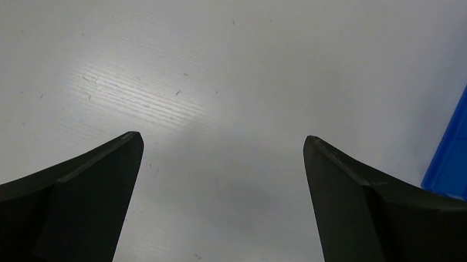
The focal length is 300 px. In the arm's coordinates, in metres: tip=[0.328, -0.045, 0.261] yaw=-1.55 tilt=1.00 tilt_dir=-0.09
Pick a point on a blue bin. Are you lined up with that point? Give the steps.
Blue bin: at (453, 173)
Going straight down, the gripper lands at: (195, 140)
Offset right in the image ≈ 0.340 m
Offset up in the image ≈ -0.042 m
Image right, in the arm's axes = (cos(yaw), sin(yaw)) = (cos(-1.55), sin(-1.55)) = (0.021, -1.000)
Image up, in the arm's axes = (-sin(yaw), cos(yaw)) = (1.000, 0.021)
Move = offset right × image right + offset up × image up = 0.340 × (0.021, -1.000) + (-0.042) × (1.000, 0.021) = (-0.035, -0.341) m
Target = tip + move = (0.328, -0.045) + (-0.035, -0.341) = (0.293, -0.386) m
Length of the move = √((-0.035)² + (-0.341)²) = 0.343 m
Lined up (within 0.02 m)? 0.343 ≥ 0.02, so no
